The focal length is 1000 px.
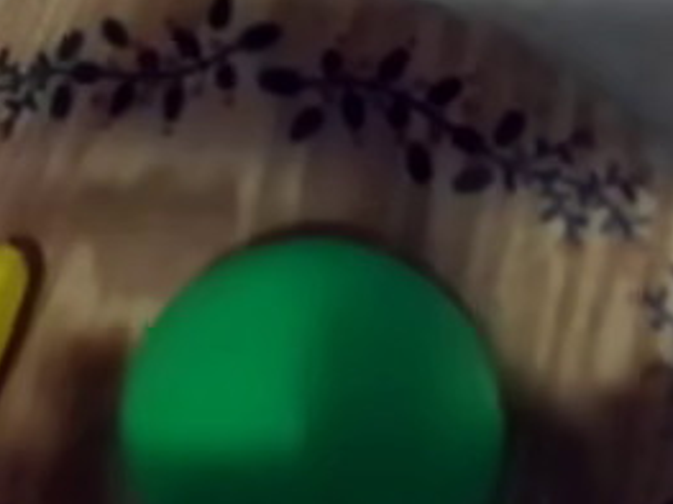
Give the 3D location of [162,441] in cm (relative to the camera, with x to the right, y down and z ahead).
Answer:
(-2.7, 2.9, 15.1)

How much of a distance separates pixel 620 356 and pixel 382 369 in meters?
0.054

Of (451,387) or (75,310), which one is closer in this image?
(451,387)

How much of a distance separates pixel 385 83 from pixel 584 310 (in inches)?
2.22

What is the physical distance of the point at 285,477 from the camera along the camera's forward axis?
0.477 feet

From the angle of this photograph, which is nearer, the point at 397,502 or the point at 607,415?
the point at 397,502

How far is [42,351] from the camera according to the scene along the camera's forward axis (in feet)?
0.665

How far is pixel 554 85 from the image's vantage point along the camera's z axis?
0.180 m

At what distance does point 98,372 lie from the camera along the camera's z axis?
201mm

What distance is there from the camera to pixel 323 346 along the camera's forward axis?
148mm

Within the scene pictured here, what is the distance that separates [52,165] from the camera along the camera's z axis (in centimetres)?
19.9

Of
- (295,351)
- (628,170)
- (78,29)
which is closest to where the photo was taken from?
(295,351)

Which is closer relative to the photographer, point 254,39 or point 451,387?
point 451,387

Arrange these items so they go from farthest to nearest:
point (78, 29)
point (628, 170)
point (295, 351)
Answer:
point (78, 29), point (628, 170), point (295, 351)

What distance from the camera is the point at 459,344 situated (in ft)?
0.511

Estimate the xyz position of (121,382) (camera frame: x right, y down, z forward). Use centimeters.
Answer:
(-4.4, 2.6, 20.0)

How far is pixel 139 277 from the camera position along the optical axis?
0.653 ft

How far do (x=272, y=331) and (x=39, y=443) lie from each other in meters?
0.081

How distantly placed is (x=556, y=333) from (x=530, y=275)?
0.012 meters

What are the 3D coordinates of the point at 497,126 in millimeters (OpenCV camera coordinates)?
(30, -23, 182)

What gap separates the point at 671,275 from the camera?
0.174m

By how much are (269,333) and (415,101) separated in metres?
0.060

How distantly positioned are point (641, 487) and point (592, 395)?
2.0 cm
